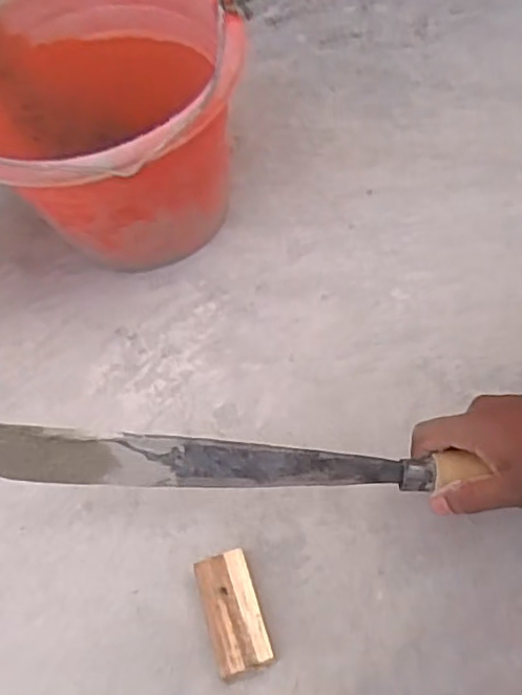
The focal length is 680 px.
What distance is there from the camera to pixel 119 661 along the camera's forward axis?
45.1cm

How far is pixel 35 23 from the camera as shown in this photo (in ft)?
2.182

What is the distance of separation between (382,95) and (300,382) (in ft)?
1.199

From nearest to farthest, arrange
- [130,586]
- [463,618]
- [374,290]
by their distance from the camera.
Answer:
[463,618], [130,586], [374,290]

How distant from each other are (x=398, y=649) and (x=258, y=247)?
0.386 meters

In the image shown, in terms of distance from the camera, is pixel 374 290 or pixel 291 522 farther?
pixel 374 290

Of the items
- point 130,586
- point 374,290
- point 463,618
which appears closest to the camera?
point 463,618

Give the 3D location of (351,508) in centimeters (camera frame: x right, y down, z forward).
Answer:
(6.9, 12.2, 48.7)

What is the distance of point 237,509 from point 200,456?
95mm

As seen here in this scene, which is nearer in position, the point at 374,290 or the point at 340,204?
the point at 374,290

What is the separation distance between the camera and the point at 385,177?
68.8cm

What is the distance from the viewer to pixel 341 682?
420 millimetres

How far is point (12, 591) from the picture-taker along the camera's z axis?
49.8 cm

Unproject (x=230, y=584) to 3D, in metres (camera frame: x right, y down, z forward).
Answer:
(-0.019, 0.164, 0.451)

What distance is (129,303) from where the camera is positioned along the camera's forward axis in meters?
0.646

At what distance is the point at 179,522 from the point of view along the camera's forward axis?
19.85 inches

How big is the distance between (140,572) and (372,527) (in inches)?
6.76

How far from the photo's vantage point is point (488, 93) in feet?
2.392

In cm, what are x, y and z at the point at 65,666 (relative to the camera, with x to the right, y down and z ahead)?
(-13.1, 22.0, 45.6)

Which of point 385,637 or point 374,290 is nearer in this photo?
point 385,637

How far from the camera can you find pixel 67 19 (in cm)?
67.4

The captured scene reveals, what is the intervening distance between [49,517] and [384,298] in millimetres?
327

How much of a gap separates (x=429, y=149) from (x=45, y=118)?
0.360 m
